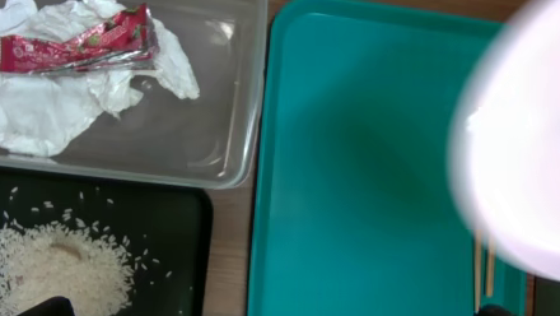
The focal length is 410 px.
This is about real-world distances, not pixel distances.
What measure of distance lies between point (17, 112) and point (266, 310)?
0.301 meters

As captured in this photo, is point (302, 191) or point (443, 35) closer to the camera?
point (302, 191)

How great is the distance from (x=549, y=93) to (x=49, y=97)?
0.387m

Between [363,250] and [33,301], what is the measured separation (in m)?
0.326

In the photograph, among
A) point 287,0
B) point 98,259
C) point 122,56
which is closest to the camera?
point 122,56

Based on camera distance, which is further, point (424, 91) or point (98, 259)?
point (424, 91)

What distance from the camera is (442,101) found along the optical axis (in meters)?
0.463

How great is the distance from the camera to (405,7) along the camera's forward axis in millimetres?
466

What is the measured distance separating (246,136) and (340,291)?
0.619 feet

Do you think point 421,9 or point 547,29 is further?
point 421,9

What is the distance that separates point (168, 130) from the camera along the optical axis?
16.22 inches

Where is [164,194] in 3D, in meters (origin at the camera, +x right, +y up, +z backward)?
(-0.114, -0.036, -0.407)

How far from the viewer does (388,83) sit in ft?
1.492

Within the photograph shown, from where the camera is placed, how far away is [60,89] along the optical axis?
14.95 inches

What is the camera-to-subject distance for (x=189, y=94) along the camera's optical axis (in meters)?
0.403

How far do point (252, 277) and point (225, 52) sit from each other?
228mm

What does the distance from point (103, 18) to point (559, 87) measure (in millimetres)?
360

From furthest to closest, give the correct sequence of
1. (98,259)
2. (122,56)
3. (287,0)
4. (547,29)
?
(287,0), (98,259), (122,56), (547,29)

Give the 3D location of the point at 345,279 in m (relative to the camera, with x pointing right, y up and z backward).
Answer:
(0.069, -0.128, -0.431)

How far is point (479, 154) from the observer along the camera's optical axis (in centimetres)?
21.5

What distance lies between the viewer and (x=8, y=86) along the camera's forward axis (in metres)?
0.368

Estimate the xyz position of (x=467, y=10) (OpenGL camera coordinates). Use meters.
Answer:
(0.215, 0.168, -0.479)

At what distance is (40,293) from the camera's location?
0.378 meters
